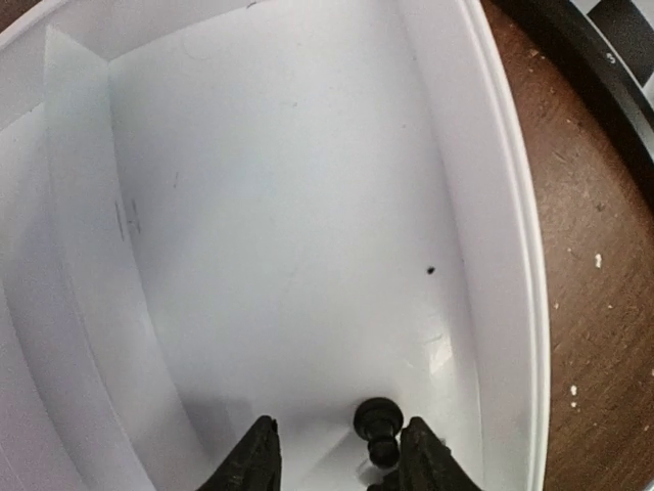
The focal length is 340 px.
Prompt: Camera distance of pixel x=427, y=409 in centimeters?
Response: 10.2 centimetres

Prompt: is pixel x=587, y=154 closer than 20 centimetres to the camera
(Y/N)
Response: Y

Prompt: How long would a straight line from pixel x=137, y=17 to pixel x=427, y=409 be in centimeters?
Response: 15.2 centimetres

